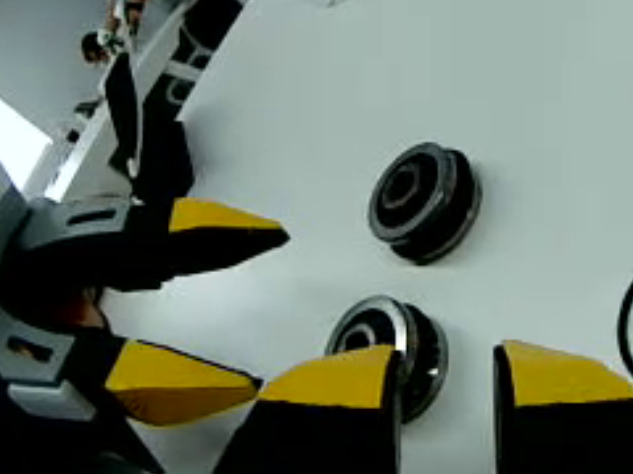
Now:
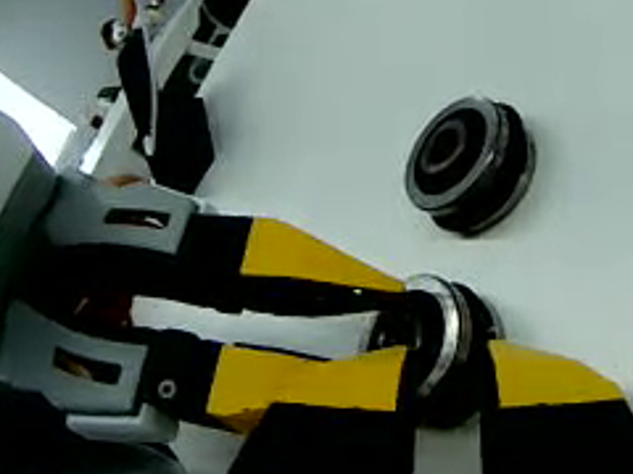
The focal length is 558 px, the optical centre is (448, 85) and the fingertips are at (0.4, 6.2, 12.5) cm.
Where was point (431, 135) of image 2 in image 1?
[390, 176]
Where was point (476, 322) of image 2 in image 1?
[423, 338]
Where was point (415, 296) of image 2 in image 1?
[371, 313]
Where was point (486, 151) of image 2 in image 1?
[437, 191]
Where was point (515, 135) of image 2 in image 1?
[463, 178]
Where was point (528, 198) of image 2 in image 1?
[474, 231]
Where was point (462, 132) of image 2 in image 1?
[417, 175]
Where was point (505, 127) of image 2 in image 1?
[454, 171]
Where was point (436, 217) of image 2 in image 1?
[393, 246]
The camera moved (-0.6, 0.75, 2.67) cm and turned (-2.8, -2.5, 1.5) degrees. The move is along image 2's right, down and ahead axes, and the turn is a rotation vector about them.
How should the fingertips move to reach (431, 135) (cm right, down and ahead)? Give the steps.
Same point in image 1: (390, 176)
Lens distortion: small
Corrected for the turn = (390, 176) rotated by (2.8, 2.5, -1.5) degrees = (417, 149)
Shift in x = 417 − 431 = -14 px
Pixels from centre = 417 − 448 = -31 px
Depth = (focal length × move right − pixels from centre × move ahead) / shift = (558 × (-0.6) − (-31) × 2.67) / (-14) = (-334.8 − (-82.77)) / (-14) = -252.03 / (-14) = 18.0 cm
Right of the camera = (x − centre x) × depth / focal length = (431 − 448) × 18.0 / 558 = -0.5 cm
Down from the camera = (y − centre y) × depth / focal length = (135 − 85) × 18.0 / 558 = 1.6 cm
From the fingertips = (right, down, depth) − fingertips = (-0.5, 1.6, 18.0) − (0.4, 6.2, 12.5) = (-0.9, -4.6, 5.5) cm
Between the fingers? no
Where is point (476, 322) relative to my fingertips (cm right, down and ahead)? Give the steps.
Same point in image 1: (423, 338)
Lens distortion: too large to triangulate
Depth by eye ≈ 13.7 cm
Right of the camera ≈ 0.7 cm
Down from the camera ≈ 6.2 cm
From the fingertips = (right, down, depth) − fingertips = (0.7, 6.2, 13.7) − (0.4, 6.2, 12.5) = (0.3, 0.0, 1.2) cm
Between the fingers? maybe
